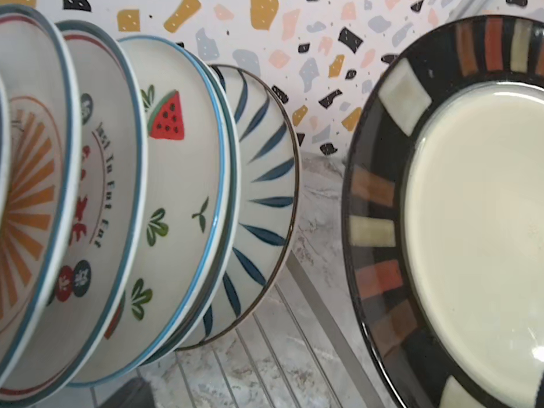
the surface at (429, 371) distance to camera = 6.2 inches
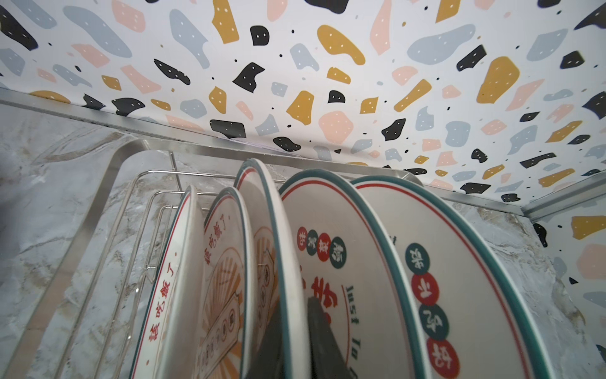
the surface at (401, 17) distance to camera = 8.8 inches
